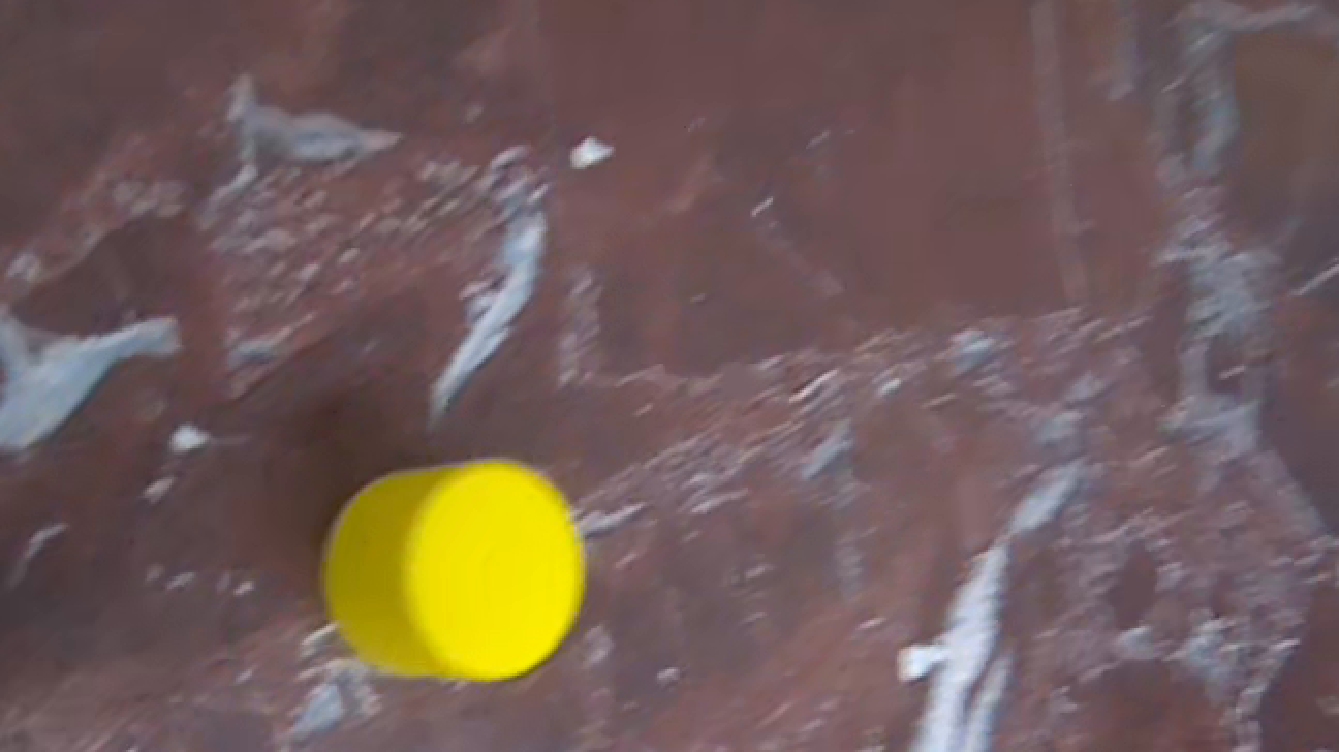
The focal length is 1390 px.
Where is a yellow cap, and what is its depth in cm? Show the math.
Pixel: (451, 554)
Edge pixels: (323, 570), (581, 570)
Size in pixels = 581 − 323 = 258 px
True size ≈ 3.3 cm
Depth = focal length × true size / size in pixels = 1390 × 3.3 / 258 = 17.8 cm
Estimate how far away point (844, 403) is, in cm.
24.0
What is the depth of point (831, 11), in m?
0.25
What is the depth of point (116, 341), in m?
0.17
